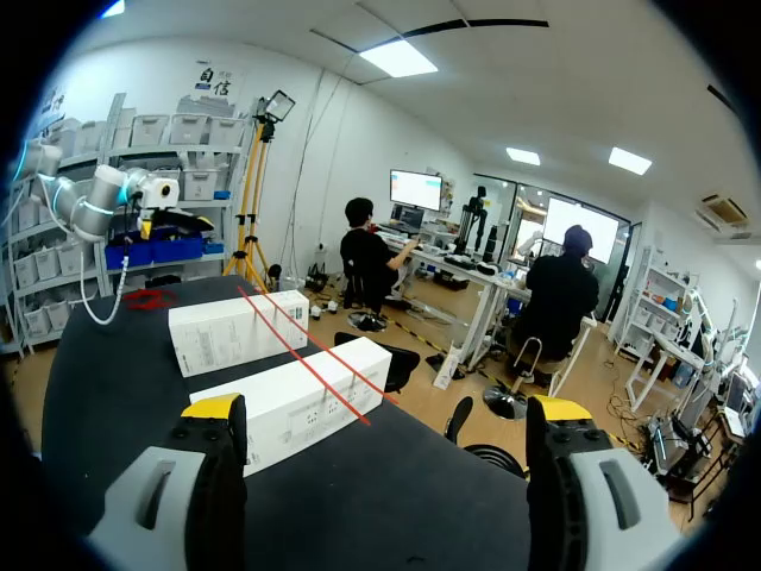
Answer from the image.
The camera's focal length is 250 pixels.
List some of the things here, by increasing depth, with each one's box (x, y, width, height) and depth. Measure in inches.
white cardboard box: [190, 338, 201, 138], 9.4 in
white cardboard box: [169, 291, 140, 86], 13.3 in
black chair: [445, 396, 81, 83], 26.9 in
black chair: [334, 332, 87, 61], 33.1 in
white storage bin: [183, 170, 35, 31], 50.0 in
white storage bin: [209, 117, 35, 29], 50.2 in
computer monitor: [390, 170, 52, 42], 93.4 in

